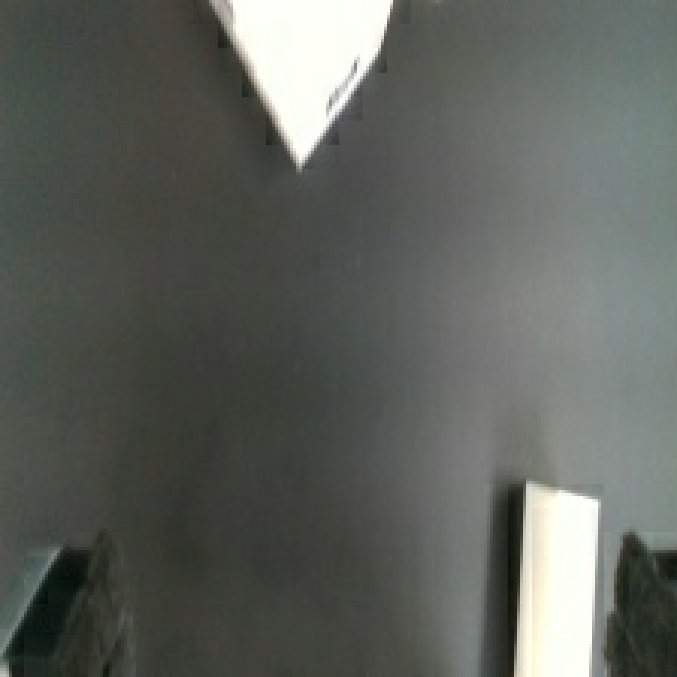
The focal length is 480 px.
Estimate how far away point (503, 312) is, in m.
0.251
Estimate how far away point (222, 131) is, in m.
0.238
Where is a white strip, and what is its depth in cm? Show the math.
Pixel: (560, 575)
Edges: (517, 578), (593, 582)
Apparent size = √((593 − 517)² + (582 − 578)²) = 76 px
True size ≈ 3.4 cm
Depth = focal length × true size / apparent size = 480 × 3.4 / 76 = 21.5 cm
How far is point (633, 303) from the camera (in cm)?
26.0
